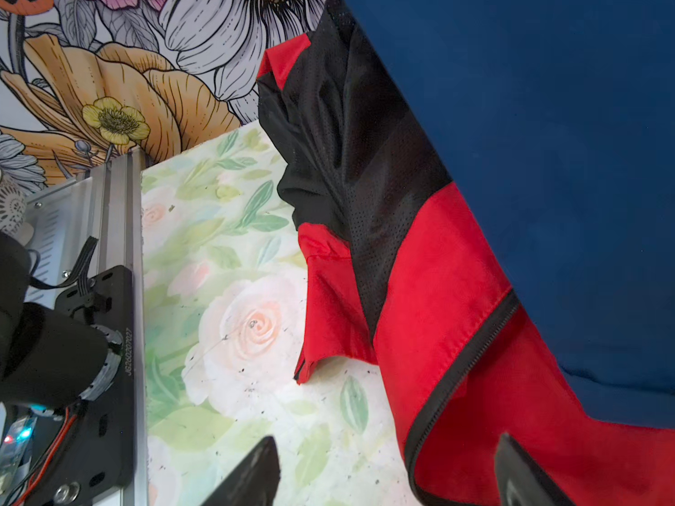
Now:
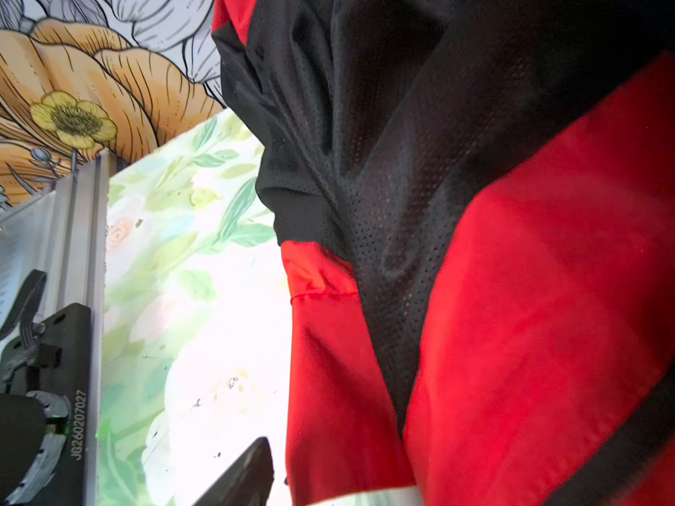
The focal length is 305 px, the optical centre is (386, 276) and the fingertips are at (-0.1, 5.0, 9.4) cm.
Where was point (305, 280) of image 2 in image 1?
[316, 247]
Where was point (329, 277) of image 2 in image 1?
[333, 246]
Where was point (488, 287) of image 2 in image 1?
[429, 253]
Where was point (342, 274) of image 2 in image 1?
[341, 245]
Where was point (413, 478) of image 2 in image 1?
[376, 361]
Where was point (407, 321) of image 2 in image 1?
[379, 264]
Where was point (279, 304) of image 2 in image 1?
[291, 272]
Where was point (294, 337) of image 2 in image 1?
[309, 279]
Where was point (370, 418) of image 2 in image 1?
[354, 327]
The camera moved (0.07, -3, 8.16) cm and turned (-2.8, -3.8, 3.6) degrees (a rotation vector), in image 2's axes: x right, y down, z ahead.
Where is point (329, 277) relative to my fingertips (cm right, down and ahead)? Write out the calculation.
Match in image 1: (333, 246)
Lens distortion: small
Without the rotation = (333, 246) rotated by (2.8, 3.8, -3.6) degrees = (351, 234)
Disparity in y = 234 − 277 = -43 px
Pixels from centre = 234 − 276 = -42 px
Depth = (focal length × move down − pixels from centre × move ahead) / disparity = (305 × (-3) − (-42) × 8.16) / (-43) = (-915 − (-342.72)) / (-43) = -572.28 / (-43) = 13.3 cm
Right of the camera = (x − centre x) × depth / focal length = (329 − 386) × 13.3 / 305 = -2.5 cm
Down from the camera = (y − centre y) × depth / focal length = (277 − 276) × 13.3 / 305 = 0.0 cm
From the fingertips = (right, down, depth) − fingertips = (-2.5, 0.0, 13.3) − (-0.1, 5.0, 9.4) = (-2.4, -5.0, 3.9) cm
Would closing now pinch that exact spot? no
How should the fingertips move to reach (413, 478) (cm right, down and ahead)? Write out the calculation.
Match in image 1: (376, 361)
Lens distortion: small
Without the rotation = (376, 361) rotated by (2.8, 3.8, -3.6) degrees = (401, 345)
Disparity in y = 345 − 478 = -133 px
Pixels from centre = 345 − 276 = 69 px
Depth = (focal length × move down − pixels from centre × move ahead) / disparity = (305 × (-3) − 69 × 8.16) / (-133) = (-915 − 563.04) / (-133) = -1478.04 / (-133) = 11.1 cm
Right of the camera ≈ 1.0 cm
Down from the camera ≈ 6.9 cm
From the fingertips = (right, down, depth) − fingertips = (1.0, 6.9, 11.1) − (-0.1, 5.0, 9.4) = (1.1, 1.9, 1.7) cm
Would closing now pinch that exact spot? no
